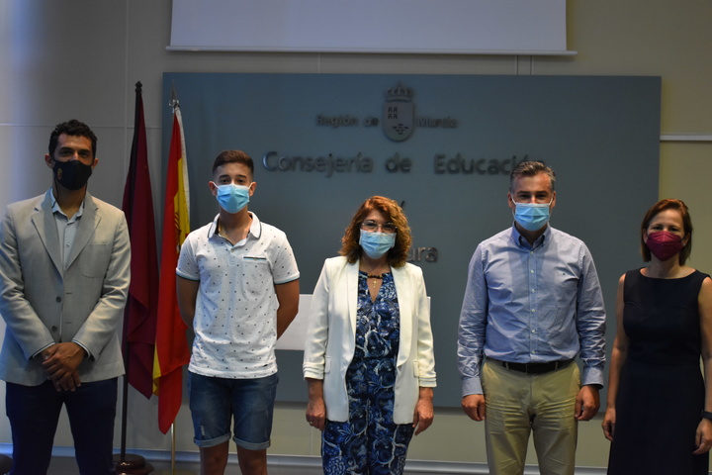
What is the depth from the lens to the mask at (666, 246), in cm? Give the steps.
Opposite edges: (645, 244), (683, 244)
True size parallel to the image plane ≈ 14.2 cm
Size in the image = 683 - 645 = 38 px
Focal length ≈ 1130 px
Distance = focal length × true size / size in the image = 1130 × 14.2 / 38 = 422.3 cm
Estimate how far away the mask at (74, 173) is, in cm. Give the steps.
Opposite edges: (52, 170), (92, 170)
True size parallel to the image plane ≈ 14.1 cm
Size in the image = 92 - 52 = 40 px
Distance = focal length × true size / size in the image = 1130 × 14.1 / 40 = 398.3 cm
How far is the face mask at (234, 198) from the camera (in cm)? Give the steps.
Opposite edges: (215, 197), (249, 197)
True size parallel to the image plane ≈ 12.9 cm
Size in the image = 249 - 215 = 34 px
Distance = focal length × true size / size in the image = 1130 × 12.9 / 34 = 428.7 cm
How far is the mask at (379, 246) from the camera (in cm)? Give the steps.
Opposite edges: (359, 244), (394, 244)
True size parallel to the image plane ≈ 12.7 cm
Size in the image = 394 - 359 = 35 px
Distance = focal length × true size / size in the image = 1130 × 12.7 / 35 = 410.0 cm
